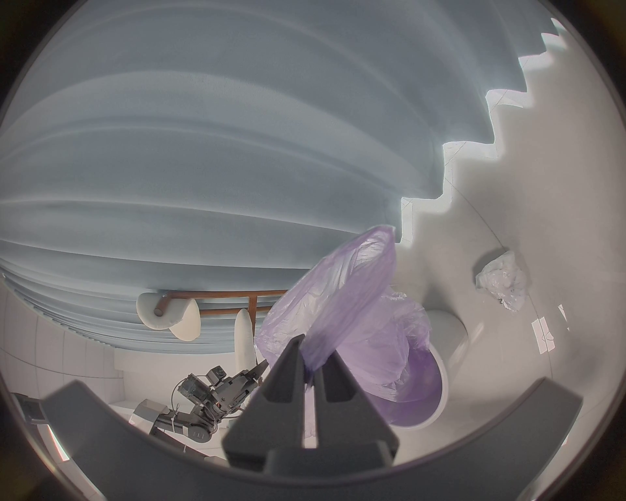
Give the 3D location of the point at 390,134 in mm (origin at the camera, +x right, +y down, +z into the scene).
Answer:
(129, -193, 231)

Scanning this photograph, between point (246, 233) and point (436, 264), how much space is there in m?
0.513

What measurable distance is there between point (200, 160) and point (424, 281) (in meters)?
0.597

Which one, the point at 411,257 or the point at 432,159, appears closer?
the point at 432,159

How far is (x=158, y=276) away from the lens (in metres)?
0.417

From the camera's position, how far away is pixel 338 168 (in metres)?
0.343

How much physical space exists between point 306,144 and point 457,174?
0.402m

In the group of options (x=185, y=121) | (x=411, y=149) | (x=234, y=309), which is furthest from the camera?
(x=234, y=309)

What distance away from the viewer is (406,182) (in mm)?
326

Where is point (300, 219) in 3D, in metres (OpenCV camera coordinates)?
(-0.022, -0.059, 0.318)

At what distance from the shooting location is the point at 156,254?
316mm

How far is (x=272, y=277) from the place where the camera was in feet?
1.963

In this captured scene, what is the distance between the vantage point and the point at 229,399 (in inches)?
11.11

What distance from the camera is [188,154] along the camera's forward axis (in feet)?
0.724

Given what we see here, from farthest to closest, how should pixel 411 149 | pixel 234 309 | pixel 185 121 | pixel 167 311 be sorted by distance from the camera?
1. pixel 234 309
2. pixel 167 311
3. pixel 411 149
4. pixel 185 121

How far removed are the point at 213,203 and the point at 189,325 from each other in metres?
0.721

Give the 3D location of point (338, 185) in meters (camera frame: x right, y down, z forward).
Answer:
(0.058, -0.144, 0.355)

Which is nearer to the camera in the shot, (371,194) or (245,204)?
(245,204)

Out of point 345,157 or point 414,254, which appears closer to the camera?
point 345,157

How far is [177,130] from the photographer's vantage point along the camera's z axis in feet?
0.646

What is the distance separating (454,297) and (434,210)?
24.0 centimetres

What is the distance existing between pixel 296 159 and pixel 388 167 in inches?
7.01

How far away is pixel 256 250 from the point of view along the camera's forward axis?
1.430ft
